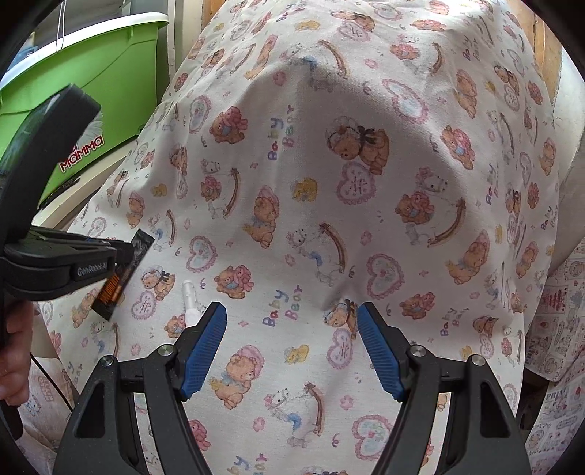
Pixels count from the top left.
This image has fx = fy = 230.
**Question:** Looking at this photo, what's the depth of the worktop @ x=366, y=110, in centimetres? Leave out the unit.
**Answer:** 10.4

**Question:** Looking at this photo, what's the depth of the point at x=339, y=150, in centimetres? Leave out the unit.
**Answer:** 12.5

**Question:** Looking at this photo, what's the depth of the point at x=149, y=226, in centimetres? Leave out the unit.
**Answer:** 21.1

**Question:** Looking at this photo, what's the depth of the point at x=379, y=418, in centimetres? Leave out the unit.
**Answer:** 11.4

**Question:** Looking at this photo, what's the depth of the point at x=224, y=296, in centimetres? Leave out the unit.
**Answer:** 17.4

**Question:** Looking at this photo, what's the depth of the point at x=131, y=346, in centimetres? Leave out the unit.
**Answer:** 13.2

